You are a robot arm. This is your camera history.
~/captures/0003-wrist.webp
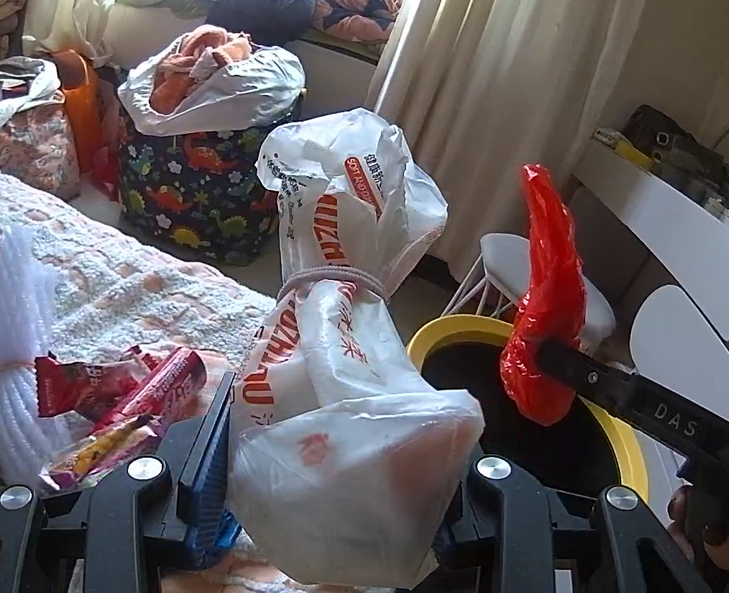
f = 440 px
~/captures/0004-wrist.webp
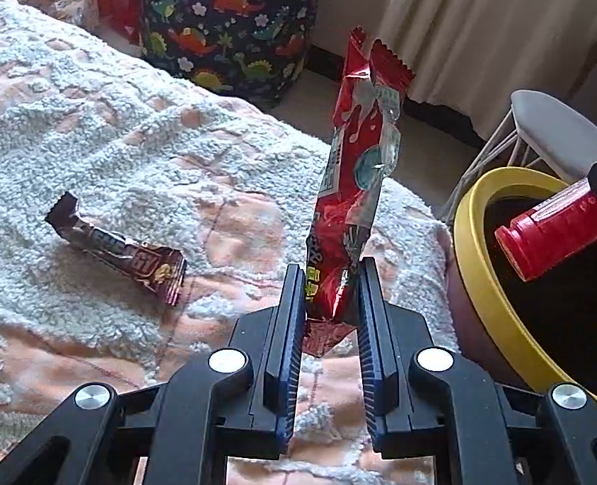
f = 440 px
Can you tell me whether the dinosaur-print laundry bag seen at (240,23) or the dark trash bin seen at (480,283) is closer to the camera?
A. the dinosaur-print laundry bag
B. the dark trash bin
B.
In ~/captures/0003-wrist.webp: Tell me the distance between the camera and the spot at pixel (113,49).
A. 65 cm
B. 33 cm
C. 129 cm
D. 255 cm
C.
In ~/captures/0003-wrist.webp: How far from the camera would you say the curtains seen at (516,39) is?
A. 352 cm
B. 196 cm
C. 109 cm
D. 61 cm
C.
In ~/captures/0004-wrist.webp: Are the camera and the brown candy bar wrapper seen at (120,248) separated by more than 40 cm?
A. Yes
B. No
B.
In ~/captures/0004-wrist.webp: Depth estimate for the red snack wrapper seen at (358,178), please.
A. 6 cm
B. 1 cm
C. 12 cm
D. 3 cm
C.
